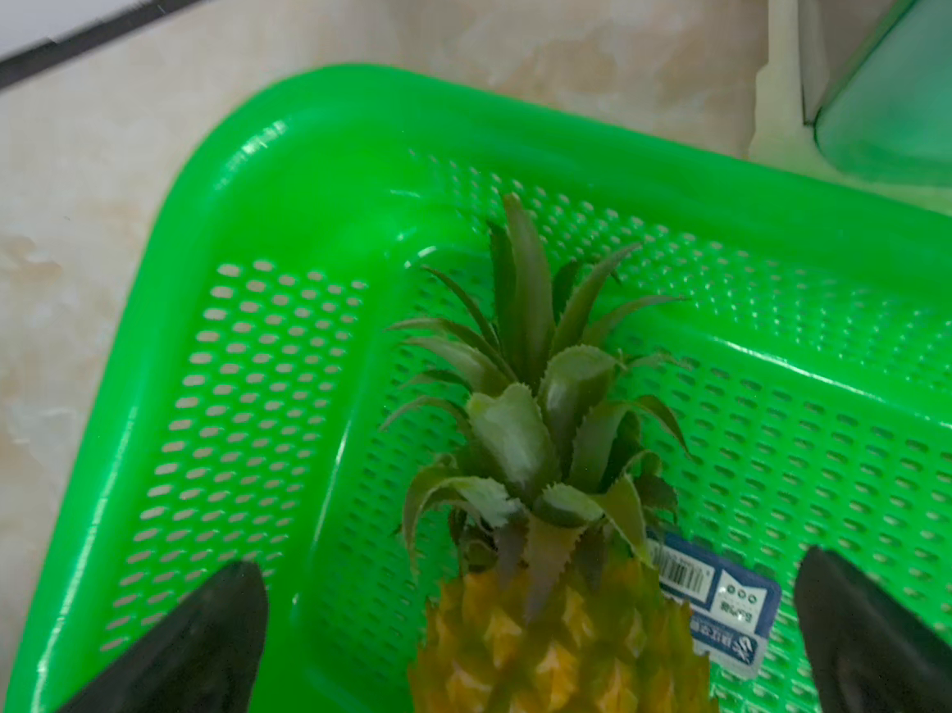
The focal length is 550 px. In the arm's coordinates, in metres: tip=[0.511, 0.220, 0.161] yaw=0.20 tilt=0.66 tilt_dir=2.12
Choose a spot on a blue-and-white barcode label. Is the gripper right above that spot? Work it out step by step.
Blue-and-white barcode label: at (717, 602)
Going straight down, the gripper lands at: (584, 510)
Error right in the picture ≈ 0.036 m
Error up in the picture ≈ -0.048 m
Picture right, in the arm's axes = (cos(yaw), sin(yaw)) = (cos(0.20), sin(0.20)) = (0.980, 0.199)
Picture up, in the arm's axes = (-sin(yaw), cos(yaw)) = (-0.199, 0.980)
Move = error right * picture right + error up * picture up = 0.036 * (0.980, 0.199) + (-0.048) * (-0.199, 0.980) = (0.045, -0.040) m
Target = tip + move = (0.511, 0.220) + (0.045, -0.040) = (0.556, 0.180) m
Length of the move = sqrt(0.045^2 + (-0.040)^2) = 0.060 m
Lined up (within 0.02 m)? 0.060 >= 0.02, so no
